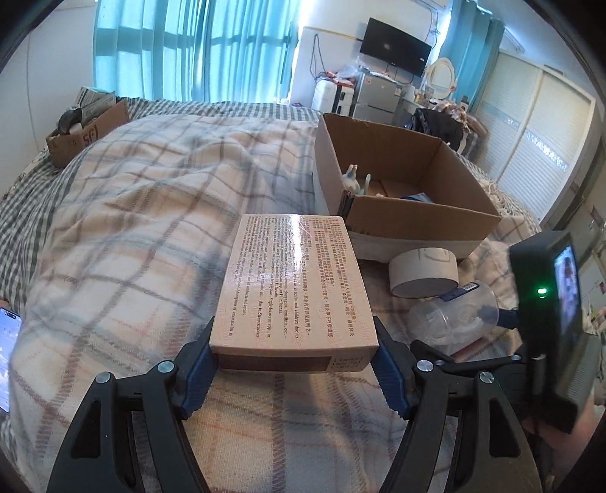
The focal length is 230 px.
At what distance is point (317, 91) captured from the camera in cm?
171.8

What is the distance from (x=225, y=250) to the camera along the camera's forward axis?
197 millimetres

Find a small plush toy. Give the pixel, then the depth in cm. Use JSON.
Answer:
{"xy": [352, 178], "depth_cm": 26.6}

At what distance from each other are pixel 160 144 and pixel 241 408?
375 millimetres

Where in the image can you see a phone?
(3, 364)

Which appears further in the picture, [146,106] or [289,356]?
[146,106]

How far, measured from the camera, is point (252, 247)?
0.433ft

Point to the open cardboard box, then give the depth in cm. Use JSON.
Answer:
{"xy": [424, 216], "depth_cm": 19.3}

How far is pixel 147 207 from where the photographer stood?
0.190 m

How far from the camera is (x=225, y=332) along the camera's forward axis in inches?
3.60

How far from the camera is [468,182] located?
255 mm

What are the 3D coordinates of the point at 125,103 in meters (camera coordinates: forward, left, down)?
(0.389, 0.446, -0.413)

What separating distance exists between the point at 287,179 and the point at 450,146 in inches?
58.02

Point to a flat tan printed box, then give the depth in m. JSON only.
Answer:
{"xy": [295, 280], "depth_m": 0.112}

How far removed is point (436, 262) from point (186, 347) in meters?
0.207

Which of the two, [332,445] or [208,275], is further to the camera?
[208,275]

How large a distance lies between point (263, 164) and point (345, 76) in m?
1.975

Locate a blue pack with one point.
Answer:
(416,197)

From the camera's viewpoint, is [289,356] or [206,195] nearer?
[289,356]

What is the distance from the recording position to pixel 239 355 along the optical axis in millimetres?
88

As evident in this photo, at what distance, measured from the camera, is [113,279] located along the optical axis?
0.118 metres

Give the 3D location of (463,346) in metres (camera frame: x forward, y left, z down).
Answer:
(0.173, -0.167, 0.086)
